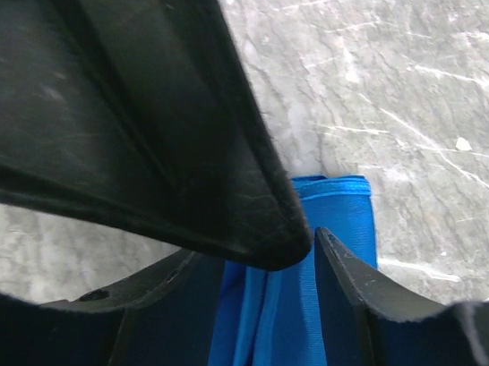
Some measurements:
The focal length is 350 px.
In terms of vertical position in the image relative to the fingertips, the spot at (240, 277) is further down.
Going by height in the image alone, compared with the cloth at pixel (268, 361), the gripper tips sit higher.
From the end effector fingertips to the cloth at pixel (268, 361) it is 6 centimetres.
